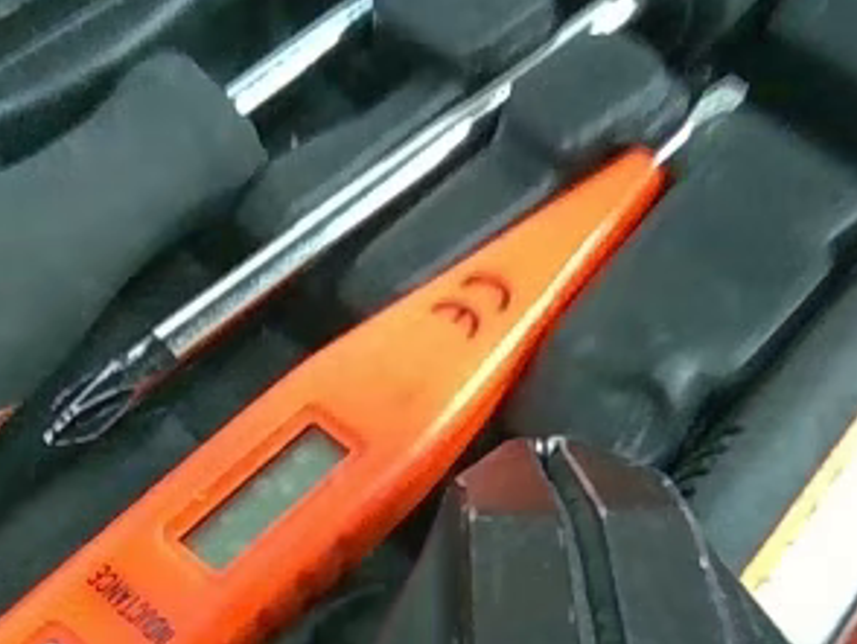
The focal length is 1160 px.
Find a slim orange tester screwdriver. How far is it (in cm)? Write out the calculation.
Position in the image: (249, 560)
Edges: (185, 455), (313, 596)
Size in the image = √((313 - 185)² + (596 - 455)²) = 190 px
Physical size ≈ 1.7 cm
Depth = focal length × physical size / size in the image = 1160 × 1.7 / 190 = 10.4 cm
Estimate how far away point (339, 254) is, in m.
0.125
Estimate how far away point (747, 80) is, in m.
0.147
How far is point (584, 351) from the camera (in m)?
0.113
